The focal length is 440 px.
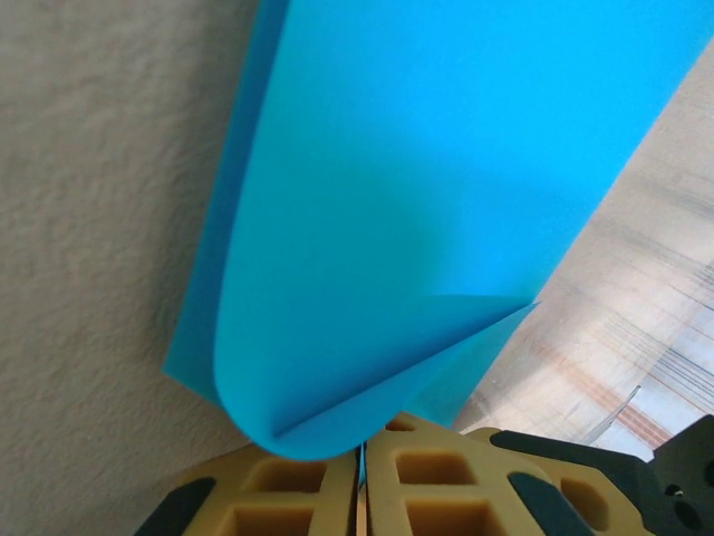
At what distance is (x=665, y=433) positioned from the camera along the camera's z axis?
60.5cm

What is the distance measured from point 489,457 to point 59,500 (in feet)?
0.196

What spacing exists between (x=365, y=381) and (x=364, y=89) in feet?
0.194

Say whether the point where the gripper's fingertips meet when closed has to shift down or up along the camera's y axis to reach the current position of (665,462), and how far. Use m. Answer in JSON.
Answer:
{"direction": "down", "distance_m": 0.022}

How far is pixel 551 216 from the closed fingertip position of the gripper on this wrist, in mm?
64

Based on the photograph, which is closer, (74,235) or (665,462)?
(74,235)

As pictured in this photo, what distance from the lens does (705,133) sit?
0.447ft

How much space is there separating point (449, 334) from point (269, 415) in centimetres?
4.7

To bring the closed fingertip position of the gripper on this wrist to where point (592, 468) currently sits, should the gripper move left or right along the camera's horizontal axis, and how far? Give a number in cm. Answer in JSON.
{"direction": "right", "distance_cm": 5.8}

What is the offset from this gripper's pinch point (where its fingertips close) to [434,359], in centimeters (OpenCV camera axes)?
(1.8, -1.2, 0.8)

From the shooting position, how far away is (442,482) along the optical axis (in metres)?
0.073

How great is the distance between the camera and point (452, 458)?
0.231 ft

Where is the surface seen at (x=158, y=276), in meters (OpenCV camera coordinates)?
(-0.020, 0.001, 0.045)

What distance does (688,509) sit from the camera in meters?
0.104

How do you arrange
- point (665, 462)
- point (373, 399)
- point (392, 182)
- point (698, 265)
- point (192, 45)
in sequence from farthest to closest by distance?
point (698, 265) → point (665, 462) → point (373, 399) → point (392, 182) → point (192, 45)

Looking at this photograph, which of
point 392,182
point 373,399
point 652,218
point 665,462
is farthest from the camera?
point 652,218

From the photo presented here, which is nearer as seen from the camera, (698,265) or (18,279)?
(18,279)

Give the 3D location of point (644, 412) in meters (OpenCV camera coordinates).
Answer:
(0.420, 0.212, 0.618)

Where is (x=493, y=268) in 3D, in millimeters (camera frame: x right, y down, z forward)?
(31, 1, 96)

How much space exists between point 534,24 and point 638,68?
1.59 inches

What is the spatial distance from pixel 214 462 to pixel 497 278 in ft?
0.226

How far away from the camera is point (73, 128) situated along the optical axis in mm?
33

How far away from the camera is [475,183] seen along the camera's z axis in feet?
0.240

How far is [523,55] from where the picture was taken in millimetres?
63

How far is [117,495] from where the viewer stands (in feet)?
0.197

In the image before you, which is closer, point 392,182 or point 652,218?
point 392,182
